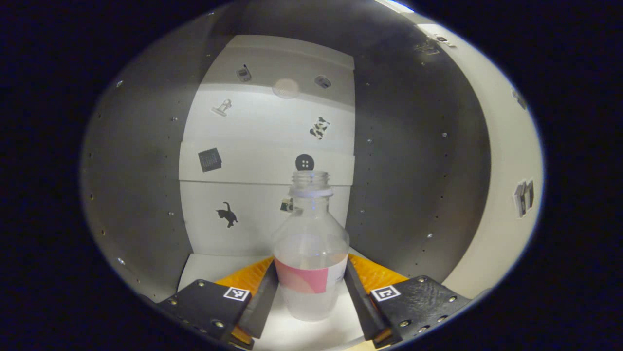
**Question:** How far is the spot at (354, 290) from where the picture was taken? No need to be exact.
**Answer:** 0.08 m

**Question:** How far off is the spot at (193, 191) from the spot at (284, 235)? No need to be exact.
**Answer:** 0.24 m

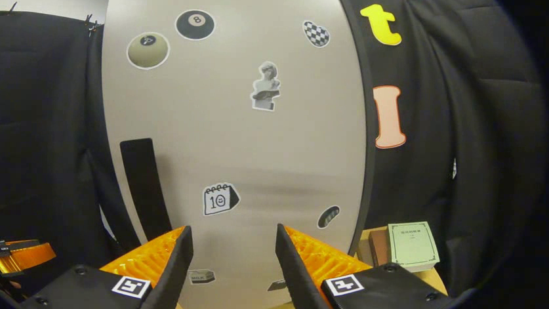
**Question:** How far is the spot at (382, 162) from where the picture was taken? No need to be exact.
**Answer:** 0.34 m

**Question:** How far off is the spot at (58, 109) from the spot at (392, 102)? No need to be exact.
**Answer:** 0.60 m

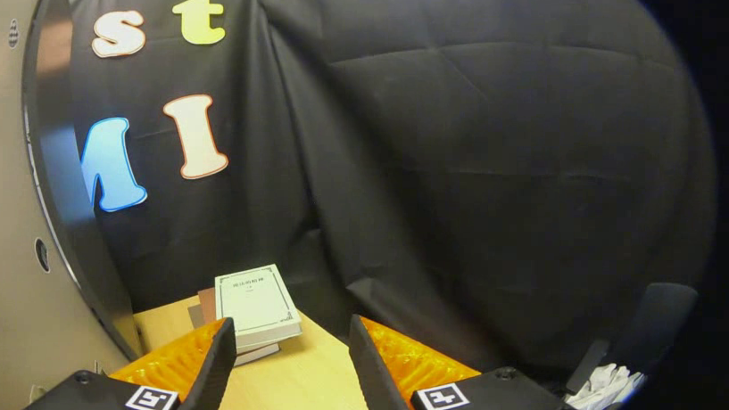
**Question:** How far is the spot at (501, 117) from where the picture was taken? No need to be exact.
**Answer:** 0.24 m

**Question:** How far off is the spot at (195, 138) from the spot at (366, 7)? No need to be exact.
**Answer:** 0.28 m

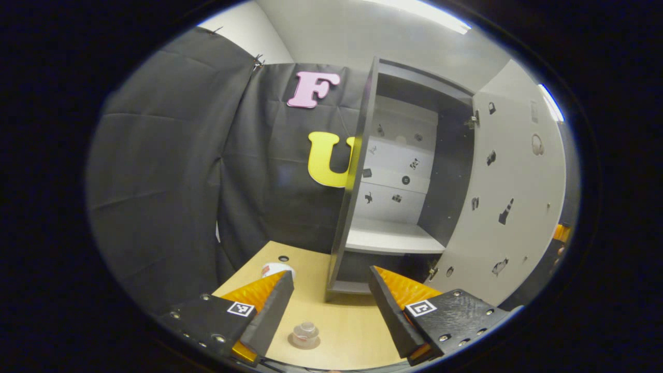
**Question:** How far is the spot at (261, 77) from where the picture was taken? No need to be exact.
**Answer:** 0.83 m

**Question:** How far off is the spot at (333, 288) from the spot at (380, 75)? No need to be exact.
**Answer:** 0.82 m

